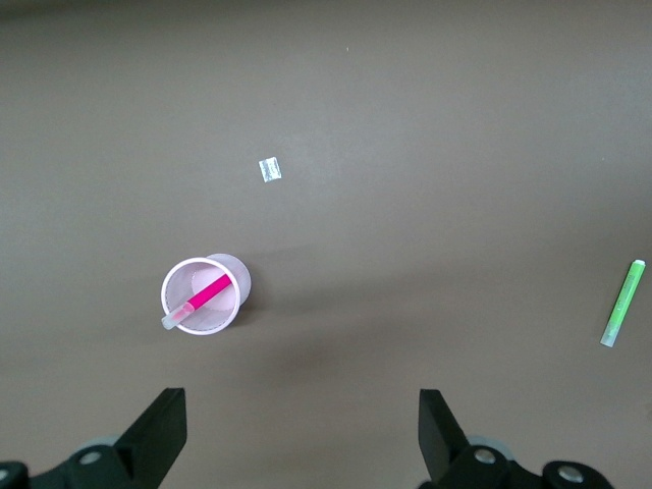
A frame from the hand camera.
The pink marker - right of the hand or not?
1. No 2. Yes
1. No
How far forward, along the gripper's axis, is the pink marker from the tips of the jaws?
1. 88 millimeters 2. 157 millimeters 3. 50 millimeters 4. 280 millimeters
4. 280 millimeters
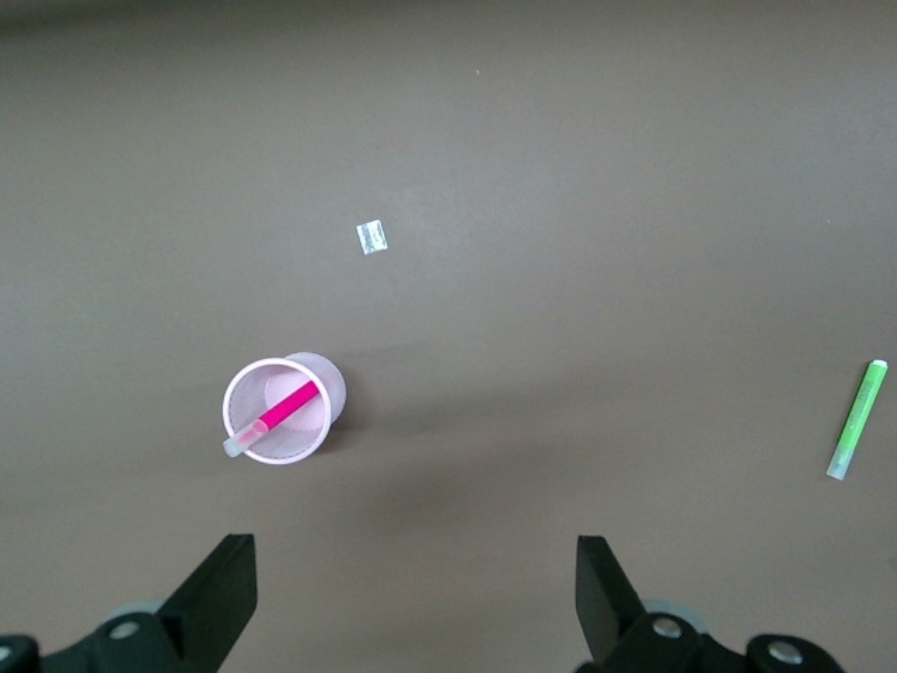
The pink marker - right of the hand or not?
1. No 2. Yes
1. No
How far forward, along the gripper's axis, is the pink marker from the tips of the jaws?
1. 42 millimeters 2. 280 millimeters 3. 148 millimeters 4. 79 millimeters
2. 280 millimeters
